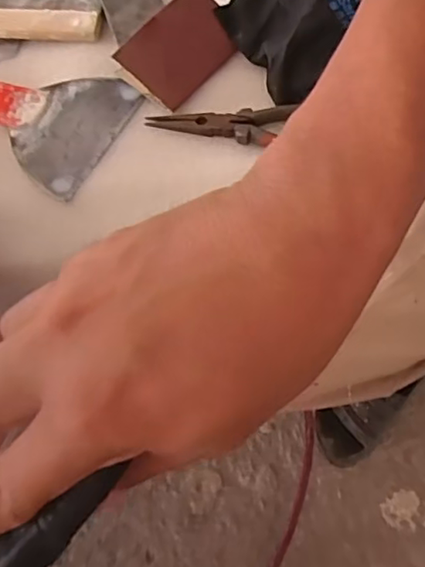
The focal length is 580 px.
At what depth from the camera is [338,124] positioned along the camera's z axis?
0.177m

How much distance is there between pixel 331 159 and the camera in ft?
0.569

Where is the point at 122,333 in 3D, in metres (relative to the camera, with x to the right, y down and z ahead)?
(-0.023, 0.012, 0.174)

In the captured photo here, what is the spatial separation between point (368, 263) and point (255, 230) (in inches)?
1.42

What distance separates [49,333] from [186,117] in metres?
0.400

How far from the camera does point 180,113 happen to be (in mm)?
547

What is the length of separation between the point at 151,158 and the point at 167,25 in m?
0.133

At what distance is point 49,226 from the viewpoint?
0.533m

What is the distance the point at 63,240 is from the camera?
20.85 inches

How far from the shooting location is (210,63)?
1.831 ft

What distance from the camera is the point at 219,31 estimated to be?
1.836 ft

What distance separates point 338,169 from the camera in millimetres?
173

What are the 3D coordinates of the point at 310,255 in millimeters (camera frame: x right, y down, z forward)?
(30, -9, 171)

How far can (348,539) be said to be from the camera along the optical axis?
85.1 centimetres

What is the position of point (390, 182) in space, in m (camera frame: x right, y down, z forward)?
(0.056, -0.032, 0.173)
